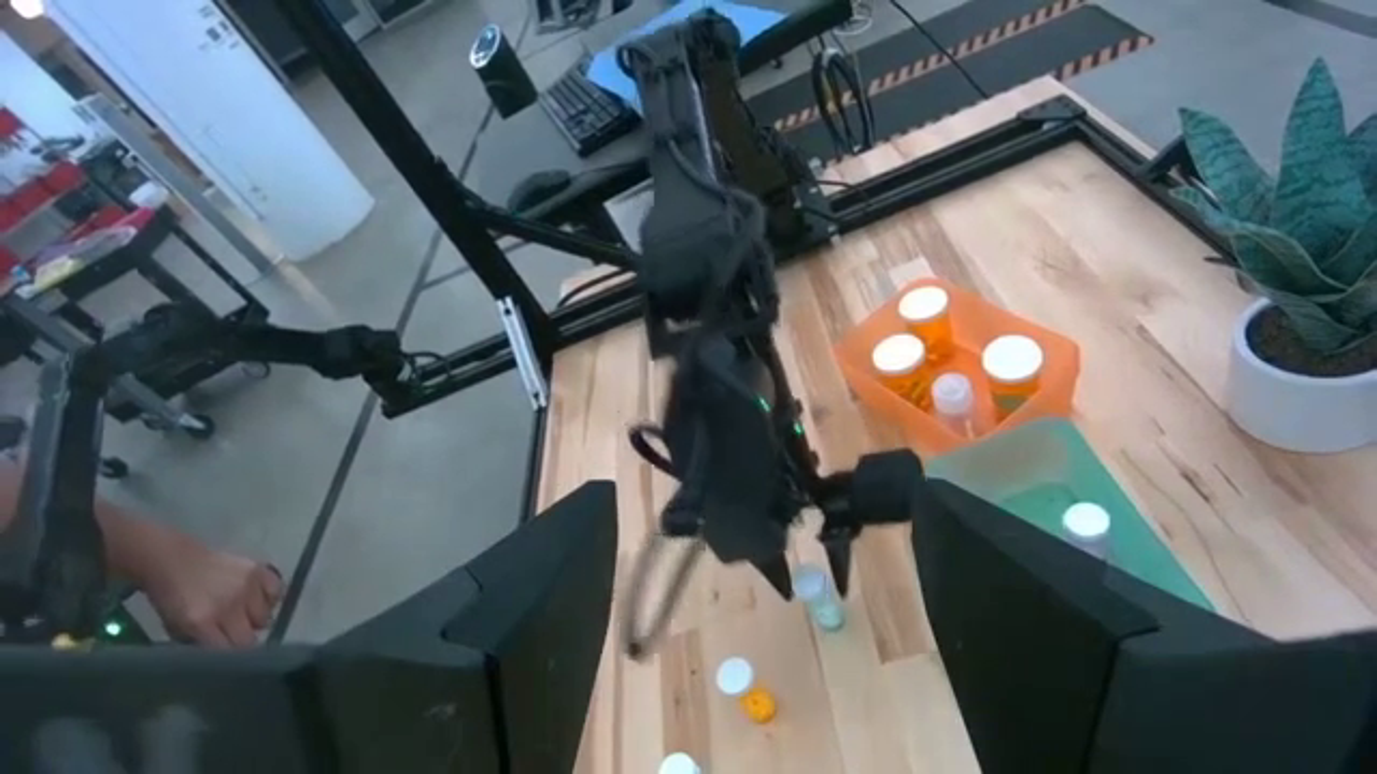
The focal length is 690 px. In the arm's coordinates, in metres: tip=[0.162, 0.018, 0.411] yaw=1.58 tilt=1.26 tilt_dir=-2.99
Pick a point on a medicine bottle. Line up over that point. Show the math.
Medicine bottle: at (816, 596)
Going straight down, the gripper lands: below the image
Gap right in the image ≈ -0.075 m
Gap up in the image ≈ 0.219 m
Image right, in the arm's axes = (cos(yaw), sin(yaw)) = (cos(1.58), sin(1.58)) = (-0.009, 1.000)
Image up, in the arm's axes = (-sin(yaw), cos(yaw)) = (-1.000, -0.009)
Move = gap right × image right + gap up × image up = -0.075 × (-0.009, 1.000) + 0.219 × (-1.000, -0.009) = (-0.218, -0.077) m
Goal = tip + move = (0.162, 0.018) + (-0.218, -0.077) = (-0.056, -0.059) m
Distance to move = √((-0.218)² + (-0.077)²) = 0.231 m
Already lined up (within 0.02 m)? 0.231 ≥ 0.02, so no
